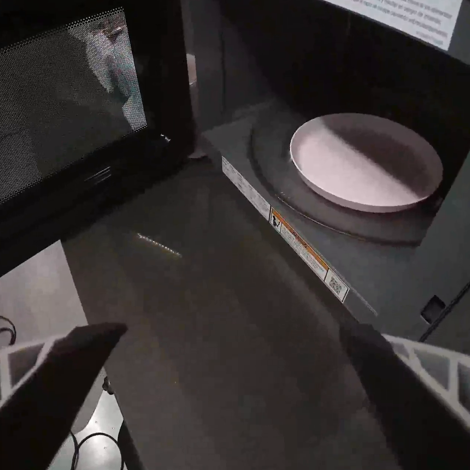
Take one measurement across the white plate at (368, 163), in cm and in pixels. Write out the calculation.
True size ≈ 18.2 cm
Edge pixels: (290, 145), (441, 180)
Apparent size = √((441 - 290)² + (180 - 145)²) = 155 px
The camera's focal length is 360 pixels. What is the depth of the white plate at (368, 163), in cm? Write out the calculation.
Depth = focal length × true size / apparent size = 360 × 18.2 / 155 = 42.3 cm
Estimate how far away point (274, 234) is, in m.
0.45
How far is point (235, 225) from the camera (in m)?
0.46
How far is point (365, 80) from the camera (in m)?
0.59
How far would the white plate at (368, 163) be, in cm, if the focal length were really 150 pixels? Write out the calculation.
Depth = focal length × true size / apparent size = 150 × 18.2 / 155 = 17.6 cm
